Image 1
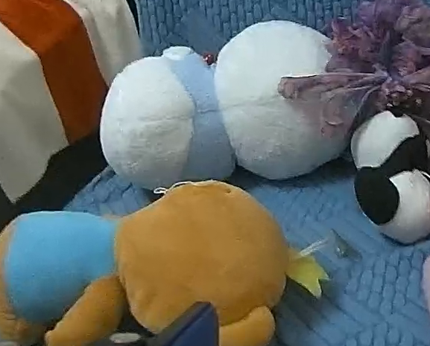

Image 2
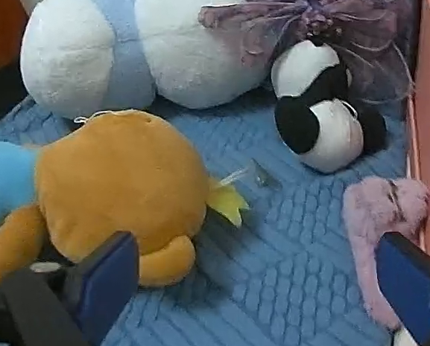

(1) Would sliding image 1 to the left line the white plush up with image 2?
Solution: yes
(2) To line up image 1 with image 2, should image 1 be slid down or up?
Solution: up
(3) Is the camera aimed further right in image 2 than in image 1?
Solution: yes
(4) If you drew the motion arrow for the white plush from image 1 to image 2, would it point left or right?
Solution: left
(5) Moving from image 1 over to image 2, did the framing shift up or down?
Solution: down
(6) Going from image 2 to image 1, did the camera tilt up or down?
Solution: up
